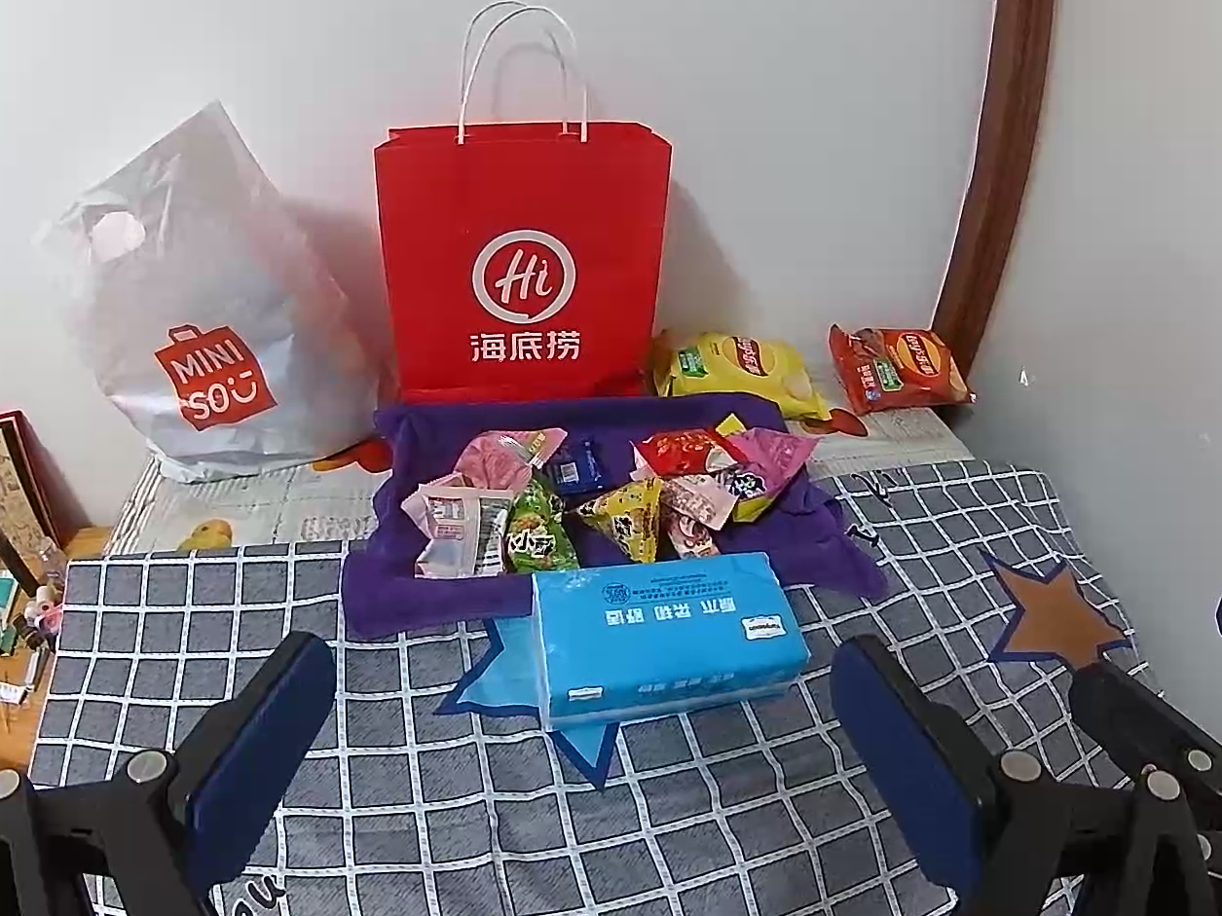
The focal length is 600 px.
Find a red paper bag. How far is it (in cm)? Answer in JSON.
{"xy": [521, 260], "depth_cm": 46.5}
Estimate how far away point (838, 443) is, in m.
0.585
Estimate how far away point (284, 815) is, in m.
0.273
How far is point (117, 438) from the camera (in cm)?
59.9
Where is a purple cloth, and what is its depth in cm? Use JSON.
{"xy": [438, 601], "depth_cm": 37.7}
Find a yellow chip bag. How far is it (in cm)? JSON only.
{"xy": [740, 372], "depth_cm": 60.0}
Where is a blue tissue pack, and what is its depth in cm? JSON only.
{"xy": [667, 635], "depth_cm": 33.1}
